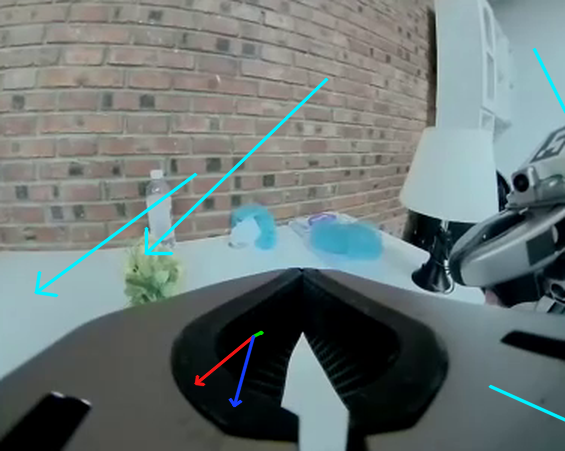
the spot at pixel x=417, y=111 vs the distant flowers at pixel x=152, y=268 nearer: the distant flowers at pixel x=152, y=268
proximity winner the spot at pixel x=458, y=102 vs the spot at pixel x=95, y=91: the spot at pixel x=95, y=91
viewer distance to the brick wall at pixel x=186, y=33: 445 mm
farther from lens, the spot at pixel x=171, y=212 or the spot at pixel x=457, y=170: the spot at pixel x=171, y=212
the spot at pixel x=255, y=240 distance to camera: 695 mm
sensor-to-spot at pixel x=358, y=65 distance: 716 mm
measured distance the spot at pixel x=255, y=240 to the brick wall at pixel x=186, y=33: 628 mm
